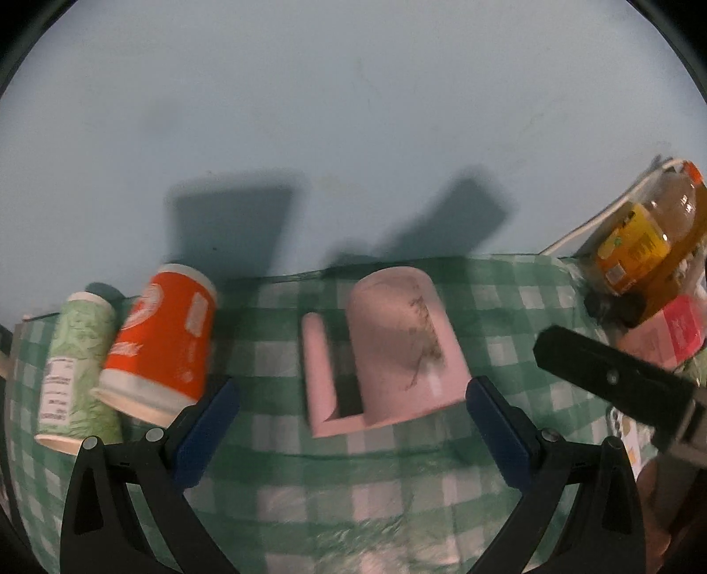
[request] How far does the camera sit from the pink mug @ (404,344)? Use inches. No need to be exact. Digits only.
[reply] 6
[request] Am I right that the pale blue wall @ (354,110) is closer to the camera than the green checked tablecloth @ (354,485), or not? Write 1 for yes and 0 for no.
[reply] 1
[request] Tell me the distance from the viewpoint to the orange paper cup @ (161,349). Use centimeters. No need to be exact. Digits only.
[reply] 13
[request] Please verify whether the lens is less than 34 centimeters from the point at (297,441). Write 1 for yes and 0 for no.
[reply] 1
